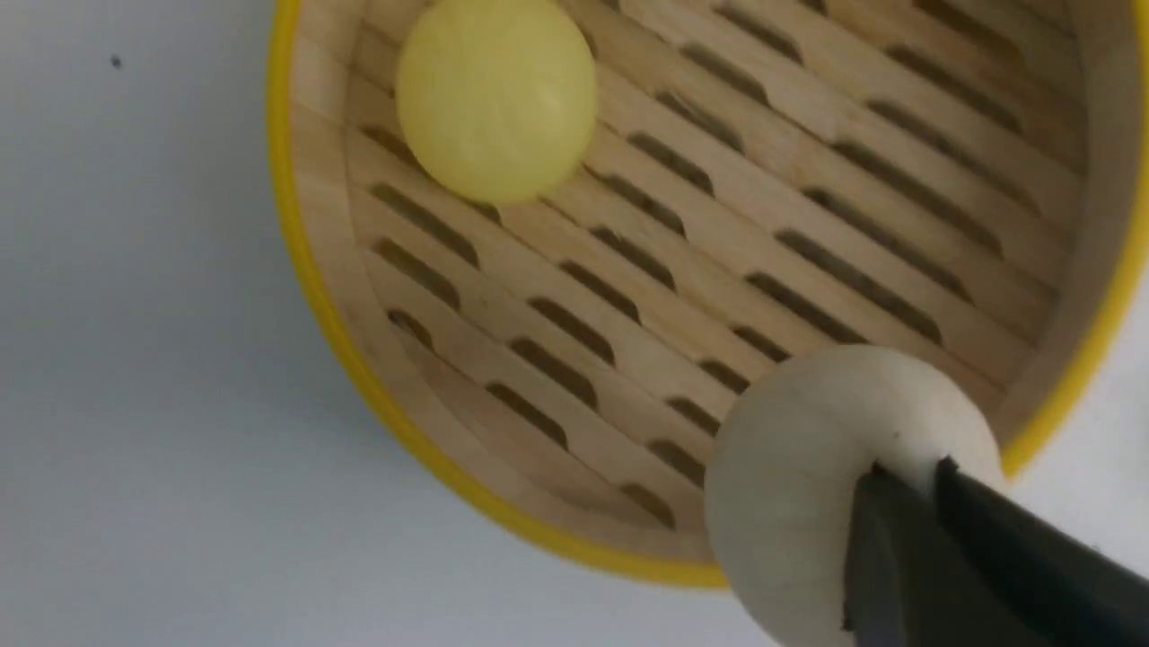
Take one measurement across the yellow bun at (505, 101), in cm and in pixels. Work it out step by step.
Real size ≈ 5.8 cm
Opposite edges: (397, 101), (596, 101)
Size in pixels = 596 − 397 = 199 px
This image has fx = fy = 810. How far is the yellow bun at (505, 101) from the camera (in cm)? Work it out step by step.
Depth = focal length × real size / size in pixels = 810 × 5.8 / 199 = 23.6 cm
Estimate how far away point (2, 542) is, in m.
0.345
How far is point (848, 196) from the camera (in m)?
0.235
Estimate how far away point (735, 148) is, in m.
0.241
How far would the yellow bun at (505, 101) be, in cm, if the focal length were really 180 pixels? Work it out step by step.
Depth = focal length × real size / size in pixels = 180 × 5.8 / 199 = 5.2 cm
